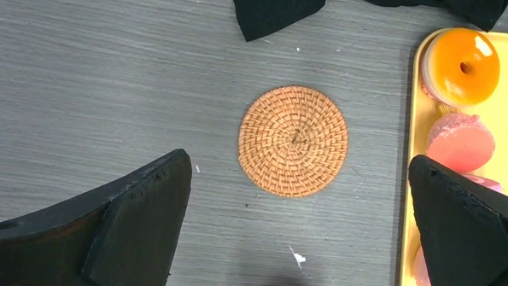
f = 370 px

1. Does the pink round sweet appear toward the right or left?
Right.
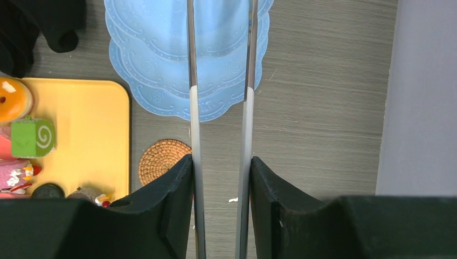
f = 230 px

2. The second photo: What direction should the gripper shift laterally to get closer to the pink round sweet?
Left.
